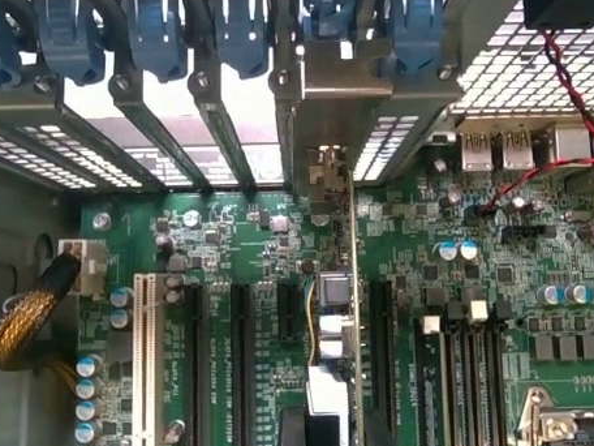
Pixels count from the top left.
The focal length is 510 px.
Depth reading at the surface at [282, 104] (centimeters)? -> about 13.3 cm
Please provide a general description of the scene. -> The photo looks down into a computer case containing a green circuit board with several expansion and memory slots. An expansion card stands upright in one of the slots, and blue clips line the metal brackets at the top. A braided cable bundle is visible on the left, and twisted red and black wires run along the upper right.
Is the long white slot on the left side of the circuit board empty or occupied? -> The long white slot is empty.
Work out which of the surface at [214, 46] and the surface at [248, 352] is closer to the camera. -> the surface at [214, 46]
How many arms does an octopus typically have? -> An octopus typically has eight arms.
Please tell me the depth of the slot clips located at [156, 33] as seen from the camera. [centimeters] -> about 11.6 cm
From this vantage point, how far off is the surface at [197, 50] (centimeters)? -> about 12.8 cm
